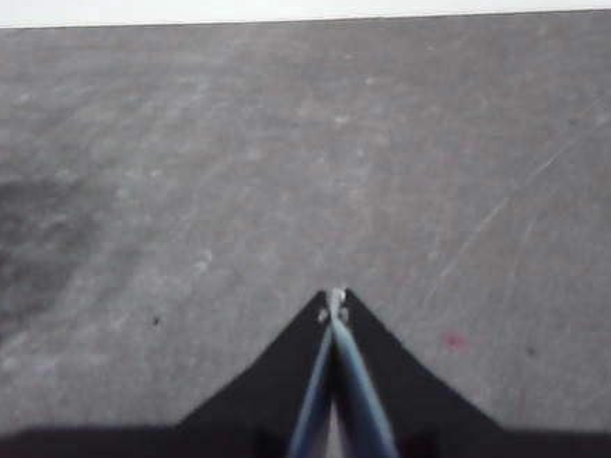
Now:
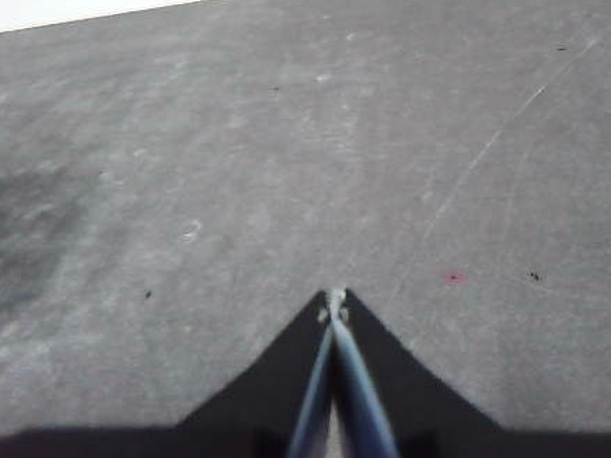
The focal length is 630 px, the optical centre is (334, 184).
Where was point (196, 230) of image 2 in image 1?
[207, 261]
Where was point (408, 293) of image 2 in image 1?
hidden
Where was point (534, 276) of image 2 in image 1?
[530, 351]
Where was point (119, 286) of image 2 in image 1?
[129, 309]
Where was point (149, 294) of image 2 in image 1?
[157, 321]
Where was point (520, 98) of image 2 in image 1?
[529, 168]
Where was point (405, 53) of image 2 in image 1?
[422, 106]
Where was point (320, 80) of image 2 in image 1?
[338, 122]
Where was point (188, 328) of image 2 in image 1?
[193, 360]
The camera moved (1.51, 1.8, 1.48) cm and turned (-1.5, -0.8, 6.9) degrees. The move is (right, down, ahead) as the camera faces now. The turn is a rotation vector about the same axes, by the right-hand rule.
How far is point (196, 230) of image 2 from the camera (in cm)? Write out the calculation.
Same point in image 1: (207, 261)
Lens distortion: small
With the camera's turn undone = (207, 261) rotated by (1.5, 0.8, -6.9) degrees = (226, 258)
Disparity in x = 226 - 196 = 30 px
Pixels from centre = 226 - 334 = -108 px
Depth = (focal length · move right - pixels from centre · move ahead) / disparity = (630 · 1.51 - (-108) · 1.48) / 30 = (951.3 - (-159.84)) / 30 = 1111.14 / 30 = 37.0 cm
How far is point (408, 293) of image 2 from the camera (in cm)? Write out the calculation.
Same point in image 1: hidden, so can't triangulate
Depth ≈ 29.6 cm
